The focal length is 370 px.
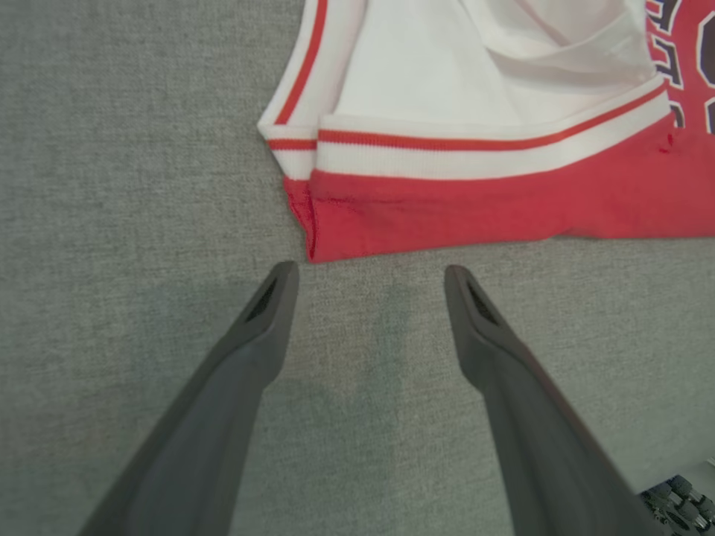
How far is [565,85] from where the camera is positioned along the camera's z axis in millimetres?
146

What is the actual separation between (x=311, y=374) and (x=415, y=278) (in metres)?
0.051

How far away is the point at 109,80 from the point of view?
0.349ft

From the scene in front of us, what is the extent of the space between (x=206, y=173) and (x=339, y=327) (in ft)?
0.221

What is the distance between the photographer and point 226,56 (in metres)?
0.116

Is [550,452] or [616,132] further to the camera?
[616,132]

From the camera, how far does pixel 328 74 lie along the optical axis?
12.3cm

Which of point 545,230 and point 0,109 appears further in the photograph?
point 545,230

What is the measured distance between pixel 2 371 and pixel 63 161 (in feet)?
0.208

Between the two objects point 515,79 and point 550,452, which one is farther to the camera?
point 515,79

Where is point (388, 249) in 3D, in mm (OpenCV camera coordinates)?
(10, -6, 127)

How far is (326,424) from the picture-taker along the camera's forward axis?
0.128m

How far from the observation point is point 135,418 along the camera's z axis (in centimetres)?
11.0

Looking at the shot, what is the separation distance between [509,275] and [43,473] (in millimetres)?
171

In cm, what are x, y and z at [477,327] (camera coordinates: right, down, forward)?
(2.6, 1.3, 8.1)

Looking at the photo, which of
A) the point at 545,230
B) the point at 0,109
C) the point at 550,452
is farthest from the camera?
the point at 545,230

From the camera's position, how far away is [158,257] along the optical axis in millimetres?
110

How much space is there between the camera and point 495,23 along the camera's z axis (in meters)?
0.137

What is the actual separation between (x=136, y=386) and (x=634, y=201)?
8.01 inches

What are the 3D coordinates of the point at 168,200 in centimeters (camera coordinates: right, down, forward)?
(-5.9, -2.1, 11.1)

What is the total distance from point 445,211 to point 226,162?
7.4cm

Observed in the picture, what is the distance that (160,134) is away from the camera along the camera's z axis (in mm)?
110

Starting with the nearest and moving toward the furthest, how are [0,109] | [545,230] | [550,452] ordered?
[550,452]
[0,109]
[545,230]
